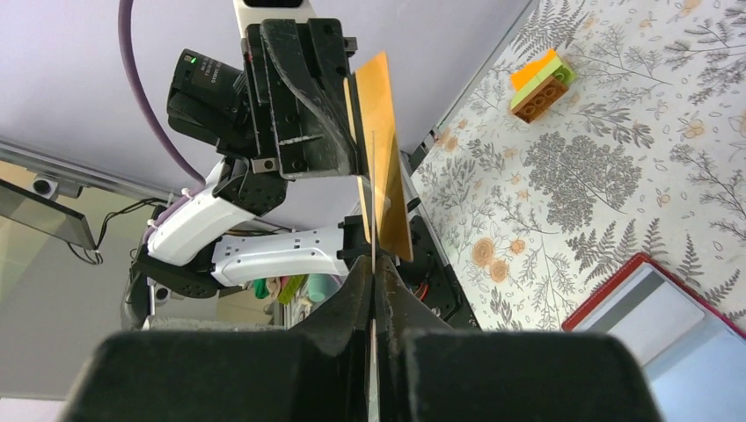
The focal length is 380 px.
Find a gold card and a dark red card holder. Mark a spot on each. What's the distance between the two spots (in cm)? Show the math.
Gold card: pixel (384, 188), depth ~ 16.0 cm
Dark red card holder: pixel (640, 258), depth ~ 33.7 cm
Difference in the image plane ~ 23.8 cm
Depth difference = 33.7 - 16.0 = 17.7 cm
Straight-line distance = sqrt(difference in the image plane**2 + depth difference**2) = sqrt(23.8**2 + 17.7**2) = 29.7 cm
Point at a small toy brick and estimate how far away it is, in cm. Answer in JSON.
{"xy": [550, 90], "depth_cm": 47.9}
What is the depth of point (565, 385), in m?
0.03
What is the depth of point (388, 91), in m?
0.15
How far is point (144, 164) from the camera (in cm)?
73.2
